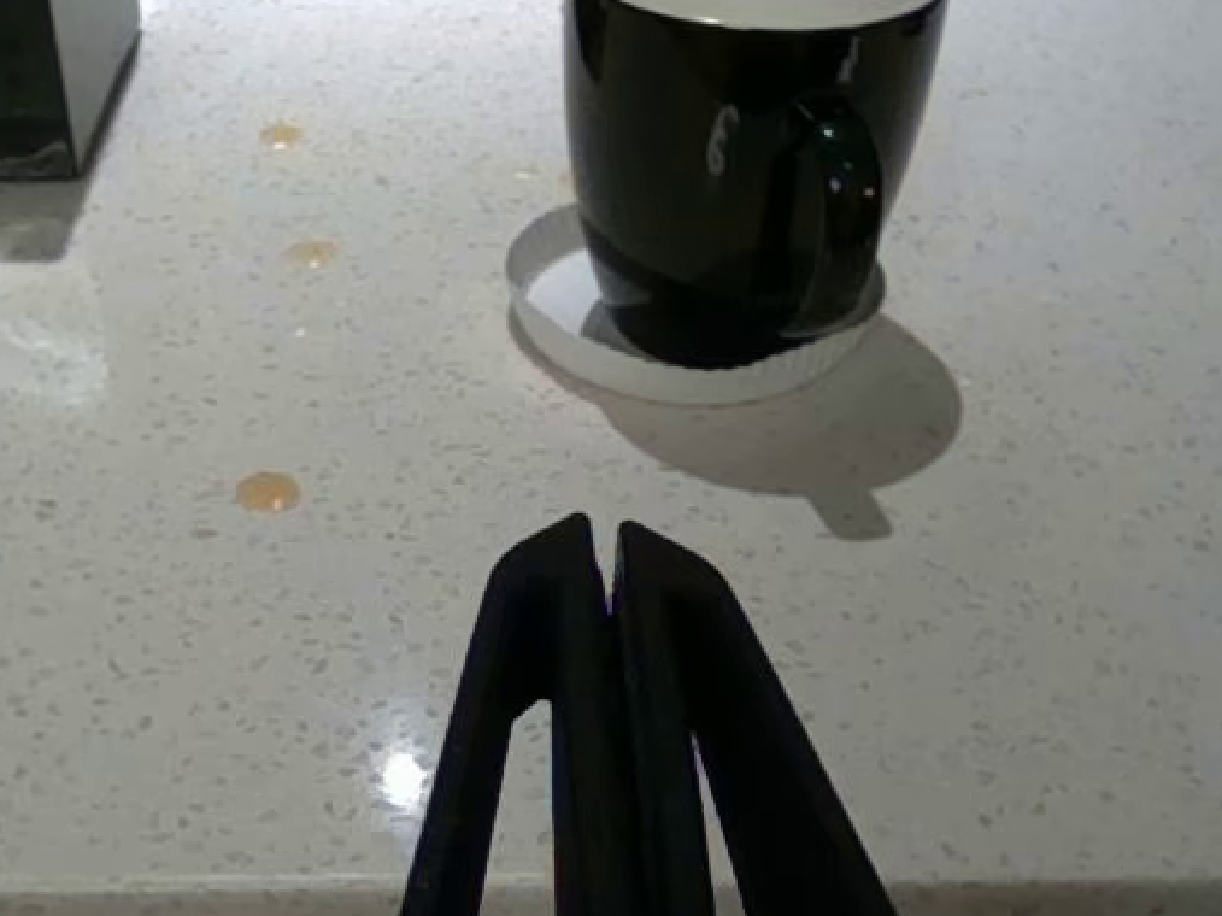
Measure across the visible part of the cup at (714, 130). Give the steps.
Physical span ~ 8.4 cm
Endpoints: (567, 130), (921, 130)
Span in the image = 921 - 567 = 354 px
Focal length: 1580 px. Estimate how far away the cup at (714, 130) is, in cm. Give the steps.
Distance = focal length * physical span / span in the image = 1580 * 8.4 / 354 = 37.5 cm
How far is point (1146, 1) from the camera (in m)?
0.61
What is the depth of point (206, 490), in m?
0.38
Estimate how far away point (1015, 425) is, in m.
0.39
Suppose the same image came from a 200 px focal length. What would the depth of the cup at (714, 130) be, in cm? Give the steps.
Distance = focal length * physical span / span in the image = 200 * 8.4 / 354 = 4.7 cm
